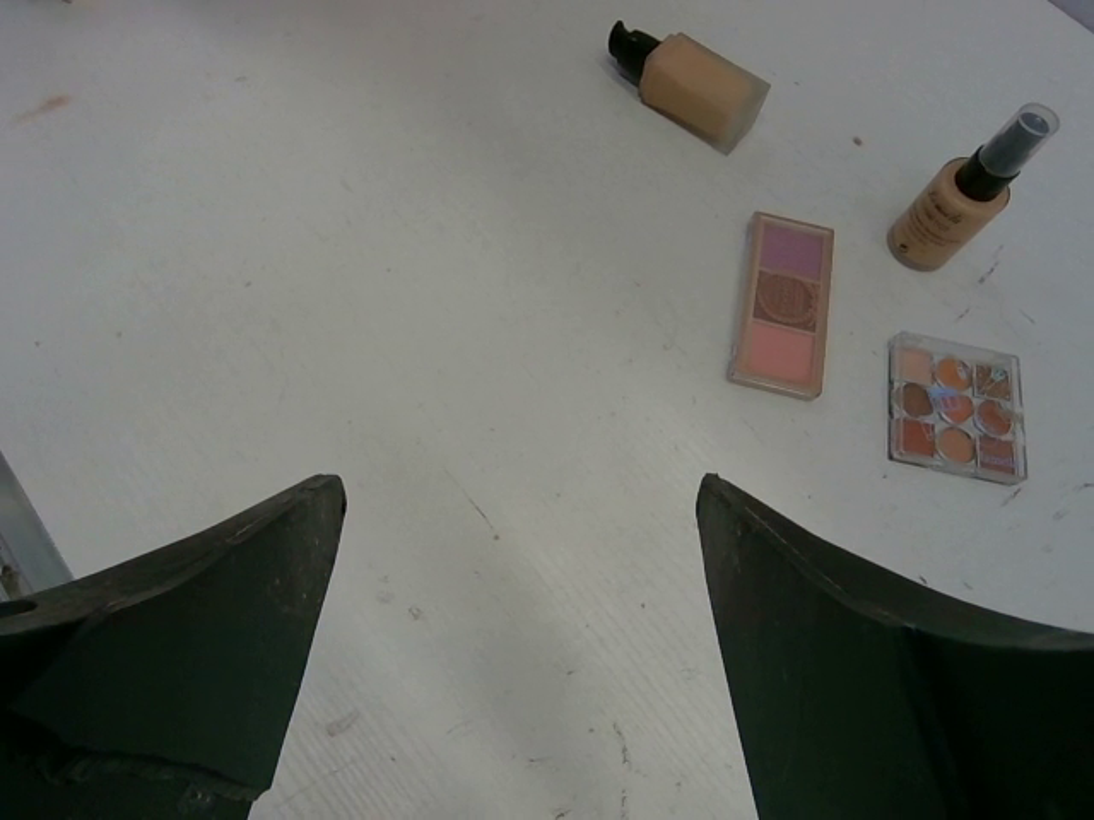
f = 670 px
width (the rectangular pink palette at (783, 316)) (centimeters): 4.5
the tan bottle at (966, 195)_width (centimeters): 3.5
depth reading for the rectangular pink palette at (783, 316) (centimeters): 35.3
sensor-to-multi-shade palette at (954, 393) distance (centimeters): 34.5
